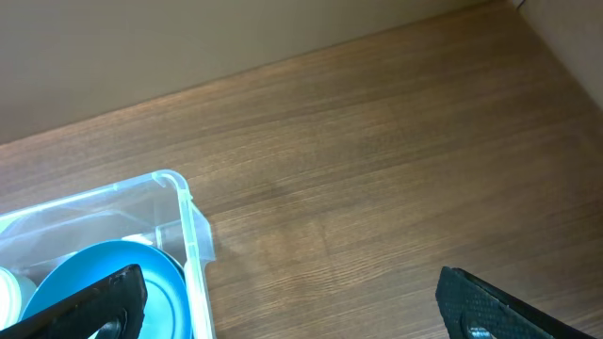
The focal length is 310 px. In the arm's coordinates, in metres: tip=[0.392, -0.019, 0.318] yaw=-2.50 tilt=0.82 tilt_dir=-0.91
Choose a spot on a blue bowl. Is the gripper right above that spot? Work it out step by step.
Blue bowl: pixel (107, 255)
Spot straight below the gripper: (303, 292)
Gap right in the picture: about -0.238 m
Gap up in the picture: about 0.038 m
Picture right, in the arm's axes = (cos(yaw), sin(yaw)) = (cos(-2.50), sin(-2.50)) = (-0.801, -0.598)
Picture up, in the arm's axes = (-sin(yaw), cos(yaw)) = (0.598, -0.801)
Move = gap right * picture right + gap up * picture up = -0.238 * (-0.801, -0.598) + 0.038 * (0.598, -0.801) = (0.213, 0.112) m
New position = tip + move = (0.392, -0.019) + (0.213, 0.112) = (0.605, 0.093) m
Length of the move = sqrt(0.213^2 + 0.112^2) = 0.241 m
Lined up (within 0.02 m)? 0.241 >= 0.02, so no
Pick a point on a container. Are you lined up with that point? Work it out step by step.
Container: pixel (138, 210)
Spot straight below the gripper: (303, 292)
Gap right in the picture: about -0.200 m
Gap up in the picture: about 0.090 m
Picture right, in the arm's axes = (cos(yaw), sin(yaw)) = (cos(-2.50), sin(-2.50)) = (-0.801, -0.598)
Picture up, in the arm's axes = (-sin(yaw), cos(yaw)) = (0.598, -0.801)
Move = gap right * picture right + gap up * picture up = -0.200 * (-0.801, -0.598) + 0.090 * (0.598, -0.801) = (0.214, 0.048) m
New position = tip + move = (0.392, -0.019) + (0.214, 0.048) = (0.606, 0.029) m
Length of the move = sqrt(0.214^2 + 0.048^2) = 0.219 m
Lined up (within 0.02 m)? 0.219 >= 0.02, so no
